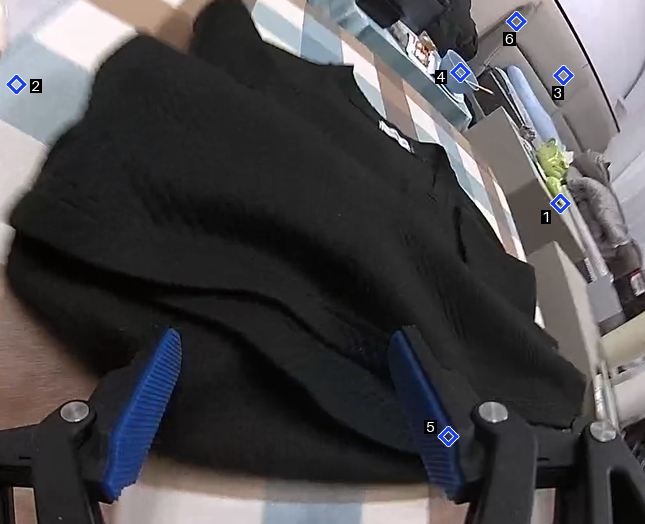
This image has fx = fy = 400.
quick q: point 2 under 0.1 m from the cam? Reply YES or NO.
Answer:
NO
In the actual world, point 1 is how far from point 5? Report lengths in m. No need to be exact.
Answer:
1.4
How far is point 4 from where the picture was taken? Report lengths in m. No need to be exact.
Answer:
1.5
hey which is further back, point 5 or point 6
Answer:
point 6
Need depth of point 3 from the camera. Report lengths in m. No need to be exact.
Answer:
3.0
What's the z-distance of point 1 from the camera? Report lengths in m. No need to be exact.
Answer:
1.2
